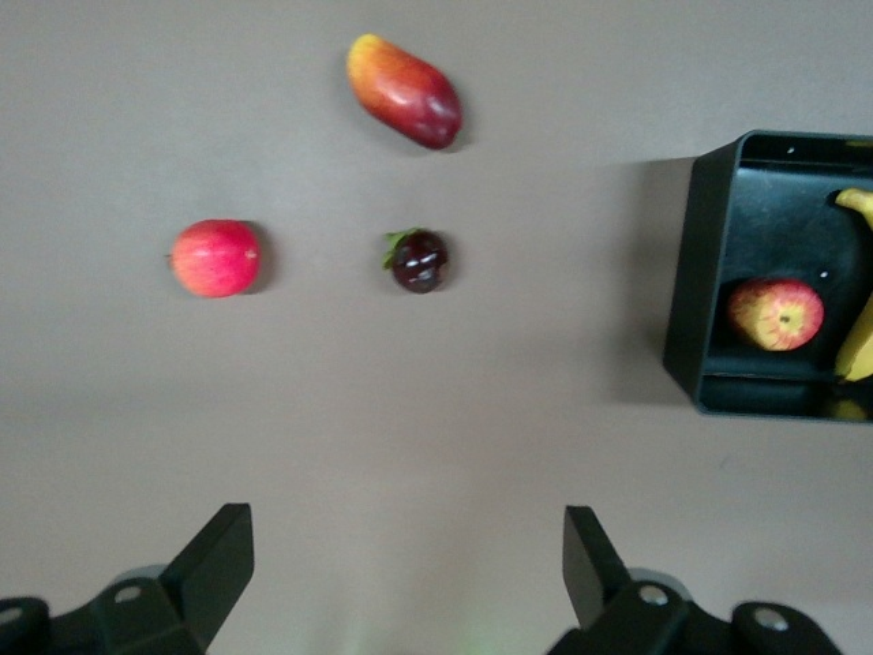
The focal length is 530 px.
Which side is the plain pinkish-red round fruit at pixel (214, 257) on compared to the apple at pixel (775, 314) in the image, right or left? left
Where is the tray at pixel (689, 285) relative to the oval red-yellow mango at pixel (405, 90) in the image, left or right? right
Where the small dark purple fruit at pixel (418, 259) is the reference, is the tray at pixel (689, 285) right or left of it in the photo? right
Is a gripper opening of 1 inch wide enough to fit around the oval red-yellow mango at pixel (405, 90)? No
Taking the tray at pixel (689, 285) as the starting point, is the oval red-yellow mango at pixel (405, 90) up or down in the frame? up
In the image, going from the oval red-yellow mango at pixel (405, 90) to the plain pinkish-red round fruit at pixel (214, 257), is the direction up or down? down
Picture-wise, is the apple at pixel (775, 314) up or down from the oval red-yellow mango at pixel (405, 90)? down
